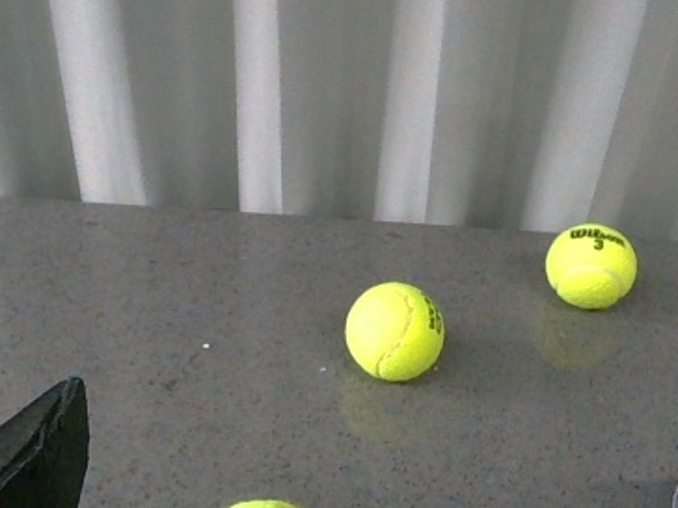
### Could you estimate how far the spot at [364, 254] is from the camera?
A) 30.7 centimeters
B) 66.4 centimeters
B

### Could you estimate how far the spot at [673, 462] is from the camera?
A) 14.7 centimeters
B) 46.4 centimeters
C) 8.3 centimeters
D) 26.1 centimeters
B

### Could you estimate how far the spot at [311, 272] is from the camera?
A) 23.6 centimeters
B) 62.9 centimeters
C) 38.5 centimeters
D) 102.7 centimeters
B

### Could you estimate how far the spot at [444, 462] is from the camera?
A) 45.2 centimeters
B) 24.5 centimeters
A

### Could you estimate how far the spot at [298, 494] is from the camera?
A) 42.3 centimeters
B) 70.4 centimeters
A

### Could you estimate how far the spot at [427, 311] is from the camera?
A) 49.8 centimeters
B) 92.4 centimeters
A

